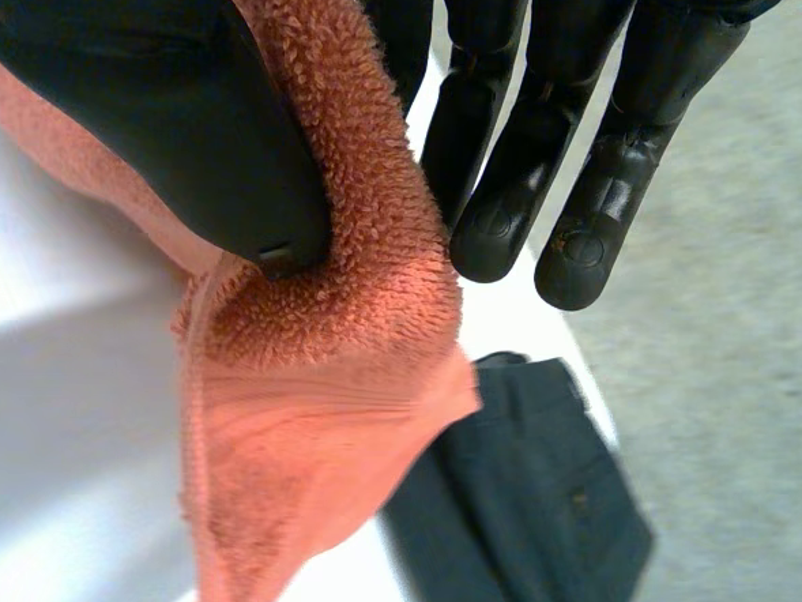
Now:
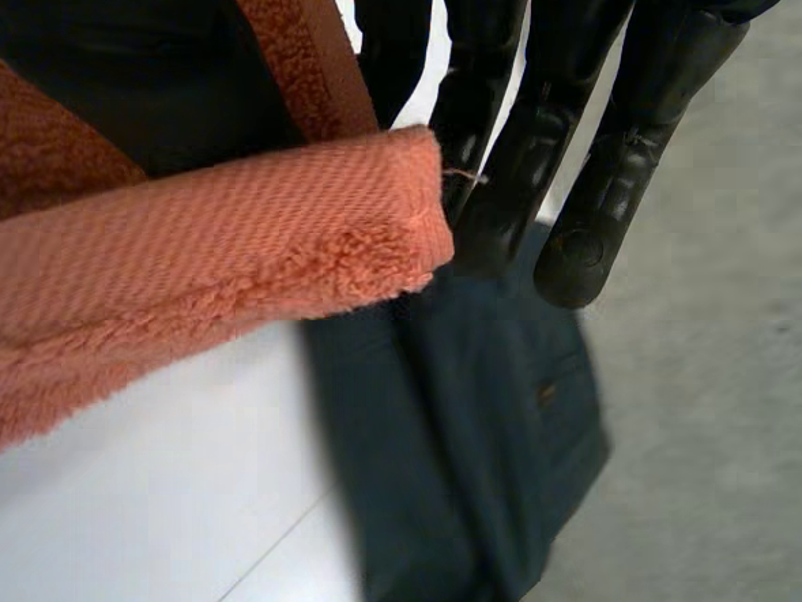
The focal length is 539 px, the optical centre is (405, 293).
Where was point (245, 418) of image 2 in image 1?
[351, 569]
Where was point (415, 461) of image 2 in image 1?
[478, 580]
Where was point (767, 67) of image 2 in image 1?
[711, 183]
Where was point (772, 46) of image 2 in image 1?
[711, 168]
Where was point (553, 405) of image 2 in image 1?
[588, 509]
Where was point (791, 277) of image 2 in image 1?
[788, 347]
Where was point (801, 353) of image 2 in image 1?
out of view
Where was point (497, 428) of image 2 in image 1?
[536, 543]
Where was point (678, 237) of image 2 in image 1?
[680, 328]
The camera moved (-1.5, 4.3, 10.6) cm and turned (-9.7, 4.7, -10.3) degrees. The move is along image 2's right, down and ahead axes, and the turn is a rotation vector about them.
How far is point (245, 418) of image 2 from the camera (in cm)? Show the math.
Same point in image 1: (351, 569)
Lens distortion: small
Without the rotation = (351, 569) rotated by (9.7, -4.7, 10.3) degrees = (273, 449)
Shift in y = 449 − 418 = 31 px
Pixels from centre = 449 − 293 = 156 px
Depth = (focal length × move down − pixels from centre × move ahead) ÷ shift = (539 × 4.3 − 156 × 10.6) ÷ 31 = (2317.7 − 1653.6) ÷ 31 = 664.1 ÷ 31 = 21.4 cm
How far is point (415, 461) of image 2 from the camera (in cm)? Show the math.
Same point in image 1: (478, 580)
Lens distortion: small
Without the rotation = (478, 580) rotated by (9.7, -4.7, 10.3) degrees = (389, 475)
Shift in x = 389 − 415 = -26 px
Pixels from centre = 389 − 405 = -16 px
Depth = (focal length × move right − pixels from centre × move ahead) ÷ shift = (539 × (-1.5) − (-16) × 10.6) ÷ (-26) = (-808.5 − (-169.6)) ÷ (-26) = -638.9 ÷ (-26) = 24.6 cm
